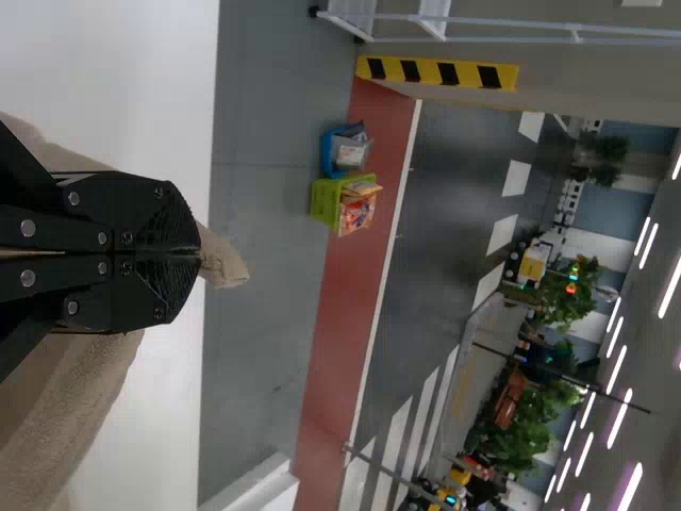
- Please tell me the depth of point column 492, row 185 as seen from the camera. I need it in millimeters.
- It's roughly 5442 millimeters from the lens.
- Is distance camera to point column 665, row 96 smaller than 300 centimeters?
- yes
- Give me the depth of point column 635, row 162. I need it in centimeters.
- Close to 1160.6 centimeters.
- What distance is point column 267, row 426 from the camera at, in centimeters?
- It's about 238.3 centimeters away.
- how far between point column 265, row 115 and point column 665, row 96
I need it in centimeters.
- Just about 150.3 centimeters.
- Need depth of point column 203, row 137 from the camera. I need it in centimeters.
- It's 51.4 centimeters away.
